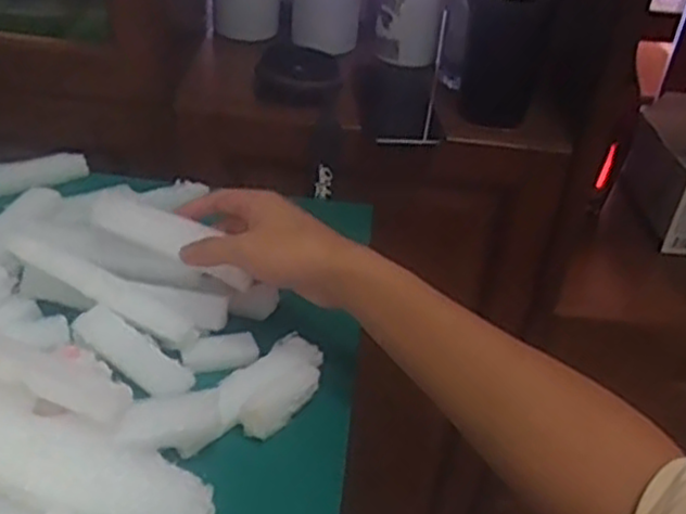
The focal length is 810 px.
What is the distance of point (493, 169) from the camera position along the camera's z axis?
84.3 centimetres

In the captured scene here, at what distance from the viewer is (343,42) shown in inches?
37.66

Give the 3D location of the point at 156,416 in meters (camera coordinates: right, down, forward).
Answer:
(-0.111, 0.096, 0.490)

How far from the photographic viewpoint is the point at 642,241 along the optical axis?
1.093 m

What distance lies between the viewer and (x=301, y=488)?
51.1 cm

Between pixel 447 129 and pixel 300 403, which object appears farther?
pixel 447 129

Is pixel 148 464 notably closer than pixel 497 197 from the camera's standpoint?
Yes

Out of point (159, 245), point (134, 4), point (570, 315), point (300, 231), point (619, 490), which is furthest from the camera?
point (570, 315)

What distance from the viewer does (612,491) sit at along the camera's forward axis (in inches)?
16.48

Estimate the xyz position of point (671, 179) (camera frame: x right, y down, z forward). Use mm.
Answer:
(441, -104, 1070)

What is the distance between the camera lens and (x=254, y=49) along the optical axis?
97.2 cm

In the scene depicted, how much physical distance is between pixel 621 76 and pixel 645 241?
0.755ft

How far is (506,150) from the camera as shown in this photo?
82.6 cm

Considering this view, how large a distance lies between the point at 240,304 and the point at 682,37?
3.452ft

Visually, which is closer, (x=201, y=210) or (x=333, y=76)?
(x=201, y=210)

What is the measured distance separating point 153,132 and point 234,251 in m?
0.301

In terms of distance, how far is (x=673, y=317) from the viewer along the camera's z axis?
3.125 ft

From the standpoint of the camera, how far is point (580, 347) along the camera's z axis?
1.006 m

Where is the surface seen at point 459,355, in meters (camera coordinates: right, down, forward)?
(0.069, 0.058, 0.476)

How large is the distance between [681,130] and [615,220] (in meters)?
0.238

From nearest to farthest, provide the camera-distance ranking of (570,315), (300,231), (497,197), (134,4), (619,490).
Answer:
(619,490) → (300,231) → (134,4) → (497,197) → (570,315)

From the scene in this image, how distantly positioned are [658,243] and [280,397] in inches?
29.17

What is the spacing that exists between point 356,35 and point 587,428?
63.0 centimetres
